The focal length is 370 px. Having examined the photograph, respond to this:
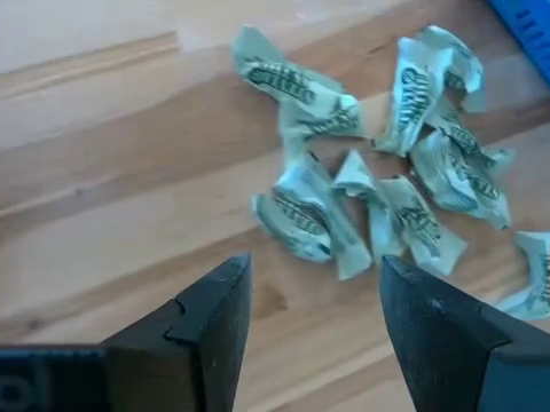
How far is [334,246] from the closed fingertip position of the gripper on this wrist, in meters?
0.067

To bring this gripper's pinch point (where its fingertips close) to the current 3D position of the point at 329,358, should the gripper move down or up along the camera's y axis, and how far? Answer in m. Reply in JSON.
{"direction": "down", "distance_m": 0.056}

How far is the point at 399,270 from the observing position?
9.4 cm

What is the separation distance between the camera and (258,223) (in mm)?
177

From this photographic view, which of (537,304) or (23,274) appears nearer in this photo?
(23,274)

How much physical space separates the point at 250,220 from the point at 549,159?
0.176 m

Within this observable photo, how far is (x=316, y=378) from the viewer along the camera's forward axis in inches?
7.15

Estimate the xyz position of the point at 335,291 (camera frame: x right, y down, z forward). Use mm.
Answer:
(30, 43, 184)

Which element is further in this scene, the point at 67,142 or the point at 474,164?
the point at 474,164

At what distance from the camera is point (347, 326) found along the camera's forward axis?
0.606 ft

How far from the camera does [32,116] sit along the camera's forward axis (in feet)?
0.525

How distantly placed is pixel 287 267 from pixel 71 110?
119 millimetres

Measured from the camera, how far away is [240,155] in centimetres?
17.6

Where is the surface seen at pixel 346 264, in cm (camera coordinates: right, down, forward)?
(3.4, 2.8, 17.5)

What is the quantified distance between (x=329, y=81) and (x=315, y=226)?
70mm

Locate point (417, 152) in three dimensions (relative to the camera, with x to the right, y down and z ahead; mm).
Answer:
(72, -27, 183)

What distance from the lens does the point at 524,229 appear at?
0.204 metres

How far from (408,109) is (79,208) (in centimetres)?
15.9

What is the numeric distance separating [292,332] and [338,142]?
0.316 feet

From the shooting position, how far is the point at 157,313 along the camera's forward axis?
69 millimetres

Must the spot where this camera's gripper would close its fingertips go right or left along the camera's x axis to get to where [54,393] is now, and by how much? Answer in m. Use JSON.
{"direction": "left", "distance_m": 0.035}

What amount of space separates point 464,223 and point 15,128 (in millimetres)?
219

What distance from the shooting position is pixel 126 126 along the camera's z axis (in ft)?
0.547

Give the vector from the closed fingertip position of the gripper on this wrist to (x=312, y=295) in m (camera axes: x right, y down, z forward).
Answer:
(0.005, 0.024, 0.072)
